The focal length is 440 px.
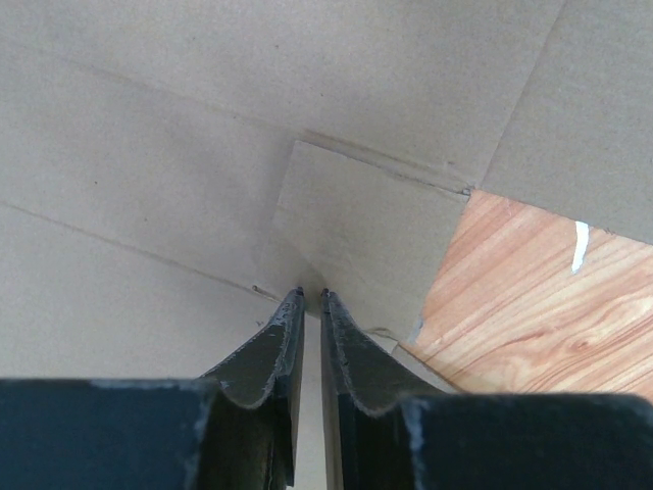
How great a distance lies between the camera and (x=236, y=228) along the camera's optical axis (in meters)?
0.155

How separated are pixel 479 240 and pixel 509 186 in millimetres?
19

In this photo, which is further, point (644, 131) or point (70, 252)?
point (70, 252)

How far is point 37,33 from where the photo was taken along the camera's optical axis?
0.478 feet

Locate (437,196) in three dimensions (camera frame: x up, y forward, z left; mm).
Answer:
(15, 140, -35)

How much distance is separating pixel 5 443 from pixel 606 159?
0.501ft

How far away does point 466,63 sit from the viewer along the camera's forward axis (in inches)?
5.15

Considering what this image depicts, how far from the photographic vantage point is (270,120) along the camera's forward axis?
0.470ft

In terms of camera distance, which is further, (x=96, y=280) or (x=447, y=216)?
(x=96, y=280)

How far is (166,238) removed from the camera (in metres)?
0.160

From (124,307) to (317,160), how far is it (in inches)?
3.81

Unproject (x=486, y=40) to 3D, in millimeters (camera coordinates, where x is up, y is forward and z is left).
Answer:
(59, 128, -46)

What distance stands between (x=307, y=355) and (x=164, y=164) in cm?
8.5

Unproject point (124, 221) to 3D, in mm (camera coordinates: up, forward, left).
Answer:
(9, 160, 74)

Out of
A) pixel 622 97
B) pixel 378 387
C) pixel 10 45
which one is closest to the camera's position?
pixel 378 387

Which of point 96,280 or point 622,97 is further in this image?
point 96,280

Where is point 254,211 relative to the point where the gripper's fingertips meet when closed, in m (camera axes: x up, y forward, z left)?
(0.030, 0.003, 0.020)

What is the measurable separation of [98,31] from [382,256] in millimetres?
120

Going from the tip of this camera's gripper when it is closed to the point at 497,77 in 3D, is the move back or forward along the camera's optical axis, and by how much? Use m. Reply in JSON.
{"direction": "back", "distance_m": 0.018}

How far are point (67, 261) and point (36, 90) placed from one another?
0.063 meters

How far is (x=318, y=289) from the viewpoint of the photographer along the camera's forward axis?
0.153m

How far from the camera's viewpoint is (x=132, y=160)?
0.153 m

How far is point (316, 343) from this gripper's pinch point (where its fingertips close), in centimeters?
2.1

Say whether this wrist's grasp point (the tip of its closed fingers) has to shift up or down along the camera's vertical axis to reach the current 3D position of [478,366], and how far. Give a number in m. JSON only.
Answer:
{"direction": "down", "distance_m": 0.024}

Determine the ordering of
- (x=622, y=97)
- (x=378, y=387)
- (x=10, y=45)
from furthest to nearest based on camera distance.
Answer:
(x=10, y=45) > (x=622, y=97) > (x=378, y=387)

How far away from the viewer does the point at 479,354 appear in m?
0.156

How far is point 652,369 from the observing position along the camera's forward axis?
0.148m
